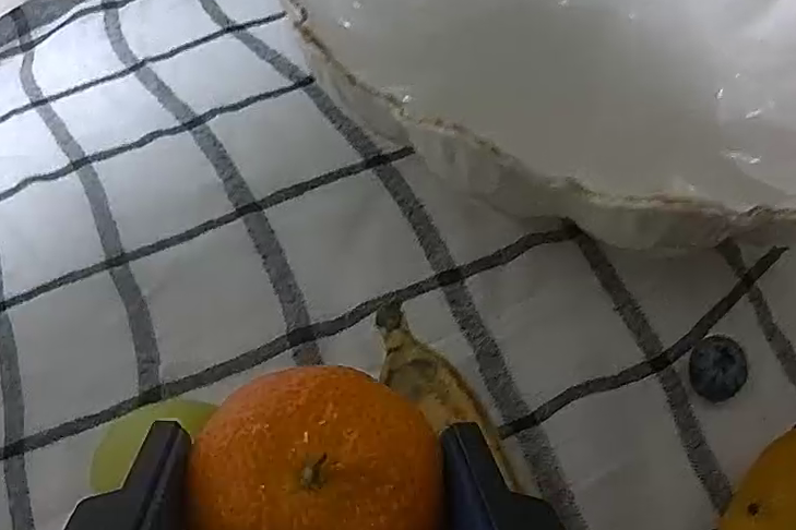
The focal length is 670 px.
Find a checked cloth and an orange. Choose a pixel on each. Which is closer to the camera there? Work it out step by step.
Checked cloth: at (123, 204), depth ≈ 26.9 cm
Orange: at (311, 470), depth ≈ 9.6 cm
Comparison: 9.6 < 26.9
Closer to the camera: orange
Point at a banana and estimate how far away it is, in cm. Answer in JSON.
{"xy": [415, 372], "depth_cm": 18.6}
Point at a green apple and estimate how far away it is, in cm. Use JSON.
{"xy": [117, 445], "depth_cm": 16.5}
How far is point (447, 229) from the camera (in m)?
0.242
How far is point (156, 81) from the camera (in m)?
0.313
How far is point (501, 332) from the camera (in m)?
0.215
